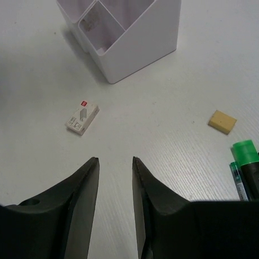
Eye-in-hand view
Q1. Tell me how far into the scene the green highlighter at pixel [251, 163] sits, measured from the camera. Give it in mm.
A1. The green highlighter at pixel [251, 163] appears at a camera distance of 282 millimetres.

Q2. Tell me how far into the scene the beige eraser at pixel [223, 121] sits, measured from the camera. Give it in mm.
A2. The beige eraser at pixel [223, 121] appears at a camera distance of 317 millimetres.

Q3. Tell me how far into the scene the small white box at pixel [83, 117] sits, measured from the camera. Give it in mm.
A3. The small white box at pixel [83, 117] appears at a camera distance of 354 millimetres.

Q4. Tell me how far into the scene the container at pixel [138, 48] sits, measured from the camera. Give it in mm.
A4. The container at pixel [138, 48] appears at a camera distance of 349 millimetres.

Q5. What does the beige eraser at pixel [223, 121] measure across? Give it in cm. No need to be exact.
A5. The width of the beige eraser at pixel [223, 121] is 3 centimetres.

